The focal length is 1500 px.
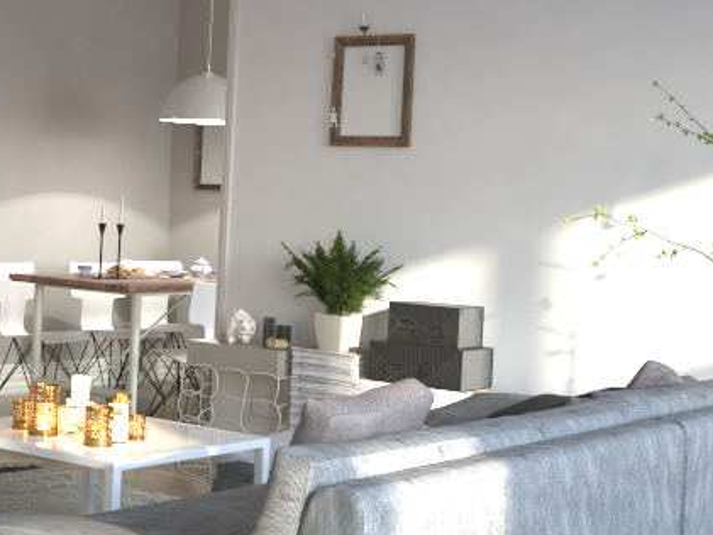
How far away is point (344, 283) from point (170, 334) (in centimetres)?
380

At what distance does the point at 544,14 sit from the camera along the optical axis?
5901 millimetres

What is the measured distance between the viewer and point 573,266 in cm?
585

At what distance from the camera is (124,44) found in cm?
925

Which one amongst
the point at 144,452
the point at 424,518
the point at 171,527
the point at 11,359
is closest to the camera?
the point at 424,518

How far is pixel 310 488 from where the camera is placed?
108 inches

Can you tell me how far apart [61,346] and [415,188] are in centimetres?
351

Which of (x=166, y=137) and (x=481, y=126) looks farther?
(x=166, y=137)

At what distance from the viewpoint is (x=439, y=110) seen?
6.16 metres

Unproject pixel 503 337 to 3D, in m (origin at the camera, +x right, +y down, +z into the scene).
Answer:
(0.57, 0.27, 6.01)

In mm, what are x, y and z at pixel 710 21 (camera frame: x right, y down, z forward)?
(1271, -894, 5544)

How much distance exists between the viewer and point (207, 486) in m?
6.24

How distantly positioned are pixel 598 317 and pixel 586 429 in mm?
2182

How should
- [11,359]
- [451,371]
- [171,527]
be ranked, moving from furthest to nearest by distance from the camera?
[11,359], [451,371], [171,527]

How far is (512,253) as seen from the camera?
5989 mm

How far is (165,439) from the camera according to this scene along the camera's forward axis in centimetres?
427

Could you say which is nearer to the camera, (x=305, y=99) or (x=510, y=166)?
(x=510, y=166)

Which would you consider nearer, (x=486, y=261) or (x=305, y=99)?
(x=486, y=261)

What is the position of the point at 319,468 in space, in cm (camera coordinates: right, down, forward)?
(-7, 36, 275)

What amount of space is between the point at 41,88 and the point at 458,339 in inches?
150

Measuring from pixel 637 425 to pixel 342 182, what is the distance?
2.85m

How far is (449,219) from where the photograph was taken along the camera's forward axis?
6142mm

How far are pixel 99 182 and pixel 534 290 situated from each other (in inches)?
156
